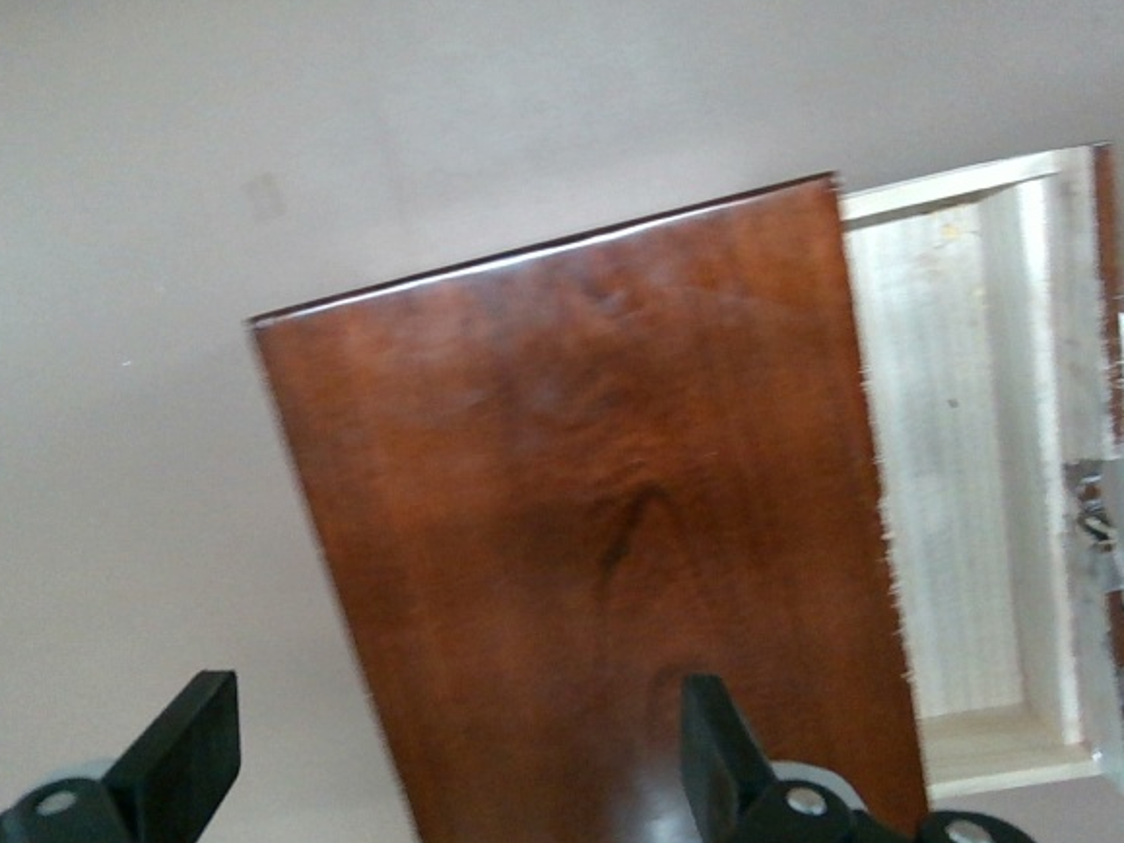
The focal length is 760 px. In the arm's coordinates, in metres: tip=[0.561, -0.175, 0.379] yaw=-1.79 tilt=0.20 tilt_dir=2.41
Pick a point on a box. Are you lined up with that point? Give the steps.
Box: pixel (600, 554)
Spot straight below the gripper: (525, 444)
Error right in the picture ≈ 0.034 m
Error up in the picture ≈ -0.051 m
Picture right, in the arm's axes = (cos(yaw), sin(yaw)) = (cos(-1.79), sin(-1.79)) = (-0.217, -0.976)
Picture up, in the arm's axes = (-sin(yaw), cos(yaw)) = (0.976, -0.217)
Move = error right · picture right + error up · picture up = 0.034 · (-0.217, -0.976) + (-0.051) · (0.976, -0.217) = (-0.057, -0.022) m
Target = tip + move = (0.561, -0.175) + (-0.057, -0.022) = (0.504, -0.197) m
Length of the move = √((-0.057)² + (-0.022)²) = 0.061 m
Lined up (within 0.02 m)? 0.061 ≥ 0.02, so no
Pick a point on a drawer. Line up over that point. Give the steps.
Drawer: pixel (967, 496)
Spot straight below the gripper: (525, 444)
Error right in the picture ≈ 0.234 m
Error up in the picture ≈ -0.053 m
Picture right, in the arm's axes = (cos(yaw), sin(yaw)) = (cos(-1.79), sin(-1.79)) = (-0.217, -0.976)
Picture up, in the arm's axes = (-sin(yaw), cos(yaw)) = (0.976, -0.217)
Move = error right · picture right + error up · picture up = 0.234 · (-0.217, -0.976) + (-0.053) · (0.976, -0.217) = (-0.103, -0.217) m
Target = tip + move = (0.561, -0.175) + (-0.103, -0.217) = (0.458, -0.392) m
Length of the move = √((-0.103)² + (-0.217)²) = 0.240 m
Already lined up (within 0.02 m)? 0.240 ≥ 0.02, so no
